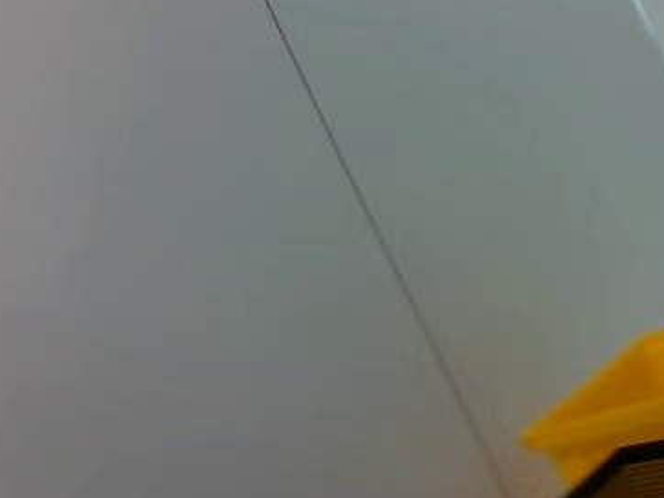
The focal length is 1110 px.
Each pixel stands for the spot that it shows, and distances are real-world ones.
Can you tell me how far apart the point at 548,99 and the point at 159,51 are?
13.07 inches

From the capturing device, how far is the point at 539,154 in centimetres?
77.9

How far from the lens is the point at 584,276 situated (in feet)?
2.510

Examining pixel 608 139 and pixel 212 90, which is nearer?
pixel 212 90

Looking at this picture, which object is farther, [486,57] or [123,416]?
[486,57]

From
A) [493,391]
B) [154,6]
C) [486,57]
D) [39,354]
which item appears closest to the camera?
[39,354]

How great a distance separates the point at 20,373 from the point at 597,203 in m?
0.464

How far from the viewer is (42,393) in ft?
1.605

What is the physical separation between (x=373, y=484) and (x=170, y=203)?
181mm

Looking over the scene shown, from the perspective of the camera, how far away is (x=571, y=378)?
28.30 inches

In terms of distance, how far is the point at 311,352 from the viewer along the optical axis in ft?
1.931

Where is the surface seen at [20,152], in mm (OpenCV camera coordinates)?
(-142, -45, 519)

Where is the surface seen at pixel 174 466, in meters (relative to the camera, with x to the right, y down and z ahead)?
(-0.072, 0.099, 0.517)

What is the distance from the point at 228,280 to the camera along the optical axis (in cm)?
57.0

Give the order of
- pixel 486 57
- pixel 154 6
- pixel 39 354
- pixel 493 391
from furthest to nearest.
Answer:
pixel 486 57 > pixel 493 391 > pixel 154 6 > pixel 39 354

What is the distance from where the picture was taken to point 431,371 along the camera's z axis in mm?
639

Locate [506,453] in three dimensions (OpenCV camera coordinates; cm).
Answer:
(10.3, 12.1, 65.7)

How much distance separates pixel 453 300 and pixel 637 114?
1.006 feet

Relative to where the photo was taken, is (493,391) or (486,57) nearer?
(493,391)

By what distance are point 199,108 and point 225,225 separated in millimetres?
66

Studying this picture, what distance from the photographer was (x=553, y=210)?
768 mm

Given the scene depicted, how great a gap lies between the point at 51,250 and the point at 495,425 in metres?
0.286

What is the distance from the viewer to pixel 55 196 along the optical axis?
52.3cm
